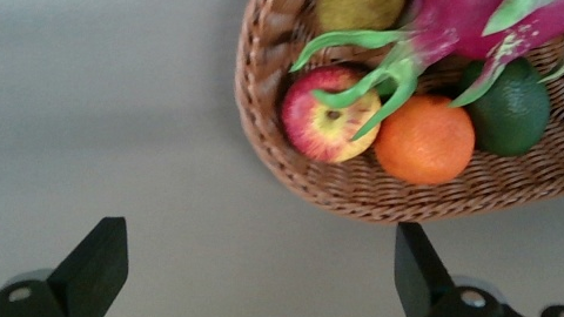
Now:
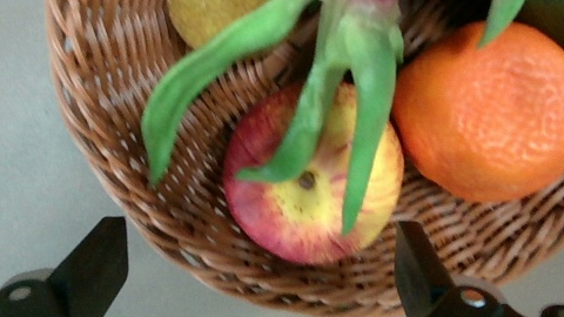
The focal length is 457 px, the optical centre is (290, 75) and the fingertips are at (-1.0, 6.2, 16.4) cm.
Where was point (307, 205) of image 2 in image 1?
[325, 126]
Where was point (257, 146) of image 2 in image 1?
[325, 85]
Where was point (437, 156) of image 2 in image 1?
[396, 141]
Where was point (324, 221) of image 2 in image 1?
[329, 138]
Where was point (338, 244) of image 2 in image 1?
[327, 152]
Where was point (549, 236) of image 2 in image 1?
[410, 213]
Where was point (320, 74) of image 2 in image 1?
[378, 73]
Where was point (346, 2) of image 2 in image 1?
[410, 53]
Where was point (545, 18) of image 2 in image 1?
[476, 115]
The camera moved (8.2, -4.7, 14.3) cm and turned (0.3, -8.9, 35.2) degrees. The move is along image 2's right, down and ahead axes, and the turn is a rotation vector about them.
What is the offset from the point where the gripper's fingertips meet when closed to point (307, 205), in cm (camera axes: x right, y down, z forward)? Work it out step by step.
Same point in image 1: (325, 126)
Lens distortion: small
With the camera's turn undone = (325, 126) rotated by (-0.3, 8.9, -35.2) degrees = (418, 78)
Parallax in y = 78 - 205 = -127 px
Pixels from centre = 78 - 75 = 3 px
Depth = (focal length · move down - pixels from centre · move ahead) / parallax = (457 · (-4.7) - 3 · 14.3) / (-127) = (-2147.9 - 42.9) / (-127) = -2190.8 / (-127) = 17.3 cm
Right of the camera = (x - centre x) · depth / focal length = (307 - 290) · 17.3 / 457 = 0.6 cm
Down from the camera = (y - centre y) · depth / focal length = (205 - 75) · 17.3 / 457 = 4.9 cm
From the fingertips = (right, down, depth) - fingertips = (0.6, 4.9, 17.3) - (-1.0, 6.2, 16.4) = (1.6, -1.3, 0.9) cm
Between the fingers? maybe
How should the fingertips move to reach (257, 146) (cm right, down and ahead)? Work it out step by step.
Same point in image 1: (325, 85)
Lens distortion: small
With the camera's turn undone = (325, 85) rotated by (-0.3, 8.9, -35.2) degrees = (393, 43)
Parallax in x = 393 - 257 = 136 px
Pixels from centre = 393 - 290 = 103 px
Depth = (focal length · move right - pixels from centre · move ahead) / parallax = (457 · 8.2 - 103 · 14.3) / 136 = (3747.4 - 1472.9) / 136 = 2274.5 / 136 = 16.7 cm
Right of the camera = (x - centre x) · depth / focal length = (257 - 290) · 16.7 / 457 = -1.2 cm
Down from the camera = (y - centre y) · depth / focal length = (146 - 75) · 16.7 / 457 = 2.6 cm
From the fingertips = (right, down, depth) - fingertips = (-1.2, 2.6, 16.7) - (-1.0, 6.2, 16.4) = (-0.2, -3.6, 0.3) cm
Between the fingers? no
